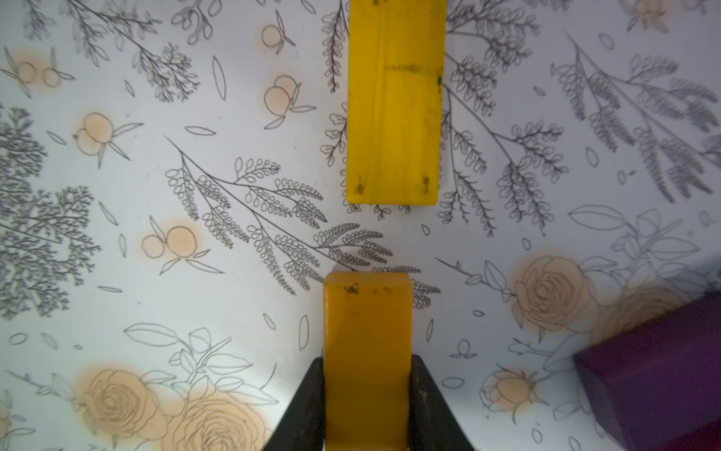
<question>Taking 200 mm as the threshold, is the spot at (467,25) beyond it from the camera? Reply YES or NO.</question>
<answer>NO</answer>
<question>Give an estimate of the distance between the spot at (226,251) and the spot at (526,330). A rough figure will do.</question>
<answer>120 mm</answer>
<question>Based on this photo, what's the distance between the spot at (436,124) and the spot at (77,375)? A rough figure will do.</question>
<answer>163 mm</answer>
